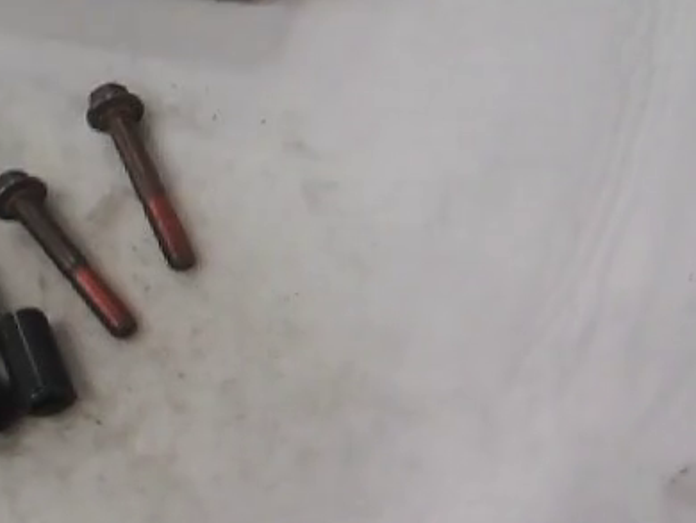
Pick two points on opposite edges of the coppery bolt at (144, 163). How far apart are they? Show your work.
Physical size: about 6.8 cm
Edge pixels: (100, 86), (194, 250)
Size in pixels = sqrt((194 - 100)^2 + (250 - 86)^2) = 189 px
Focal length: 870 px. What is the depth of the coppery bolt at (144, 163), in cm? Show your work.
Distance = focal length * physical size / size in pixels = 870 * 6.8 / 189 = 31.3 cm
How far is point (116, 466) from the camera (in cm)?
28.3
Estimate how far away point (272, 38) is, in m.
0.319
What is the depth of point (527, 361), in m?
0.264
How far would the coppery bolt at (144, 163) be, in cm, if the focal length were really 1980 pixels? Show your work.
Distance = focal length * physical size / size in pixels = 1980 * 6.8 / 189 = 71.2 cm
